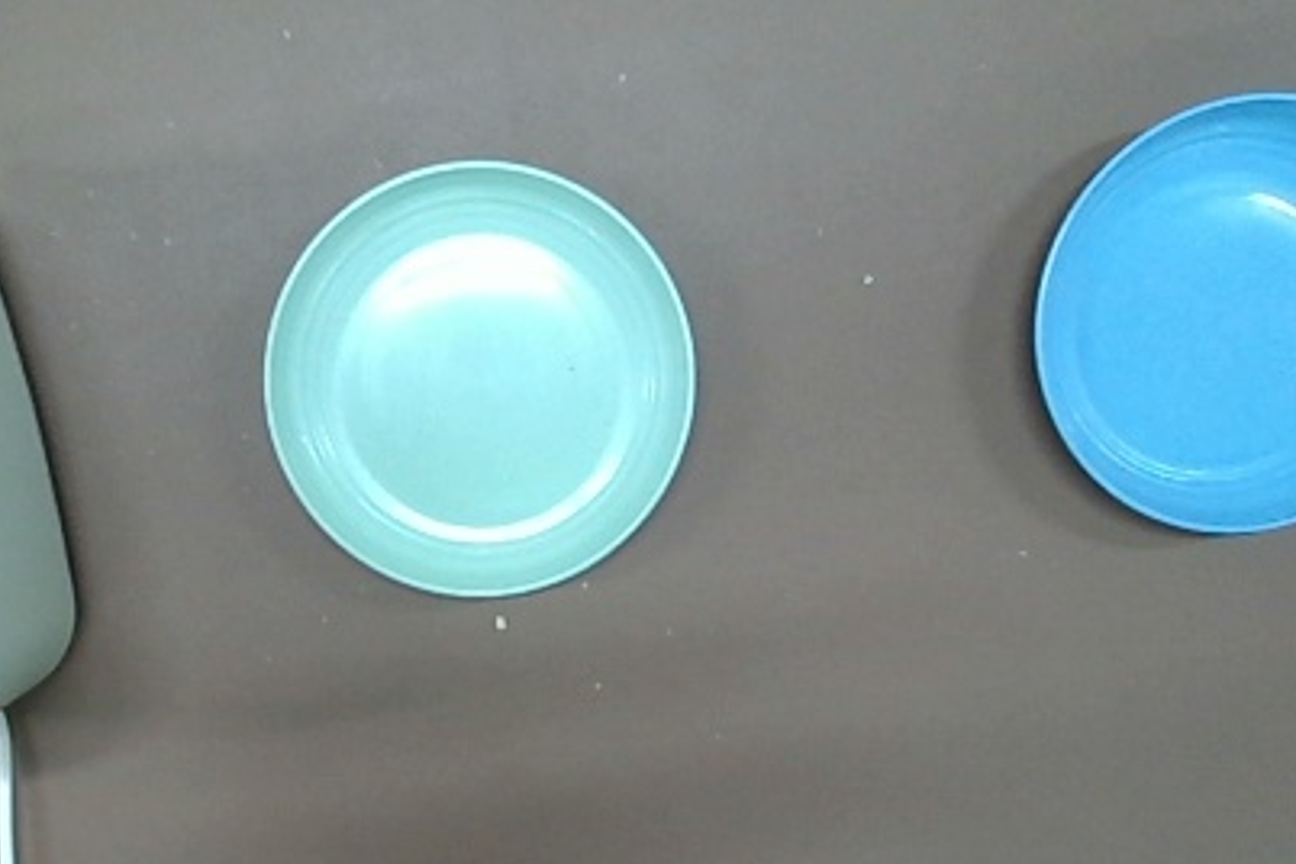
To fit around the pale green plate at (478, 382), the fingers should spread 0.20 m.
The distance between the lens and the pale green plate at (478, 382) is 0.59 m.
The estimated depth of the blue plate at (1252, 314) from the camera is 0.58 m.
